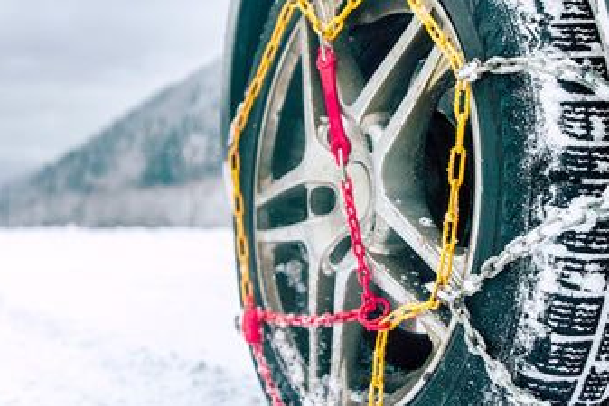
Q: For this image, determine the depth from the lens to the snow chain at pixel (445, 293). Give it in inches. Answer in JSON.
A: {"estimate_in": 39.7}
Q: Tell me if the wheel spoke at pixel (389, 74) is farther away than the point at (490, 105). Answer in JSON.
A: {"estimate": true}
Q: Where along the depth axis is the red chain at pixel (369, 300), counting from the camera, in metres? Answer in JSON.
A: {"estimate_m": 1.136}
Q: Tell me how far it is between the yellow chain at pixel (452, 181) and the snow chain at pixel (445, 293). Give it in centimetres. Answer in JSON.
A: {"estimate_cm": 10.4}
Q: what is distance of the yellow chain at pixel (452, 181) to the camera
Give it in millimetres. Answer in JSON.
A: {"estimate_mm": 997}
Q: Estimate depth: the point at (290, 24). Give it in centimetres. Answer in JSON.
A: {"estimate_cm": 126.8}
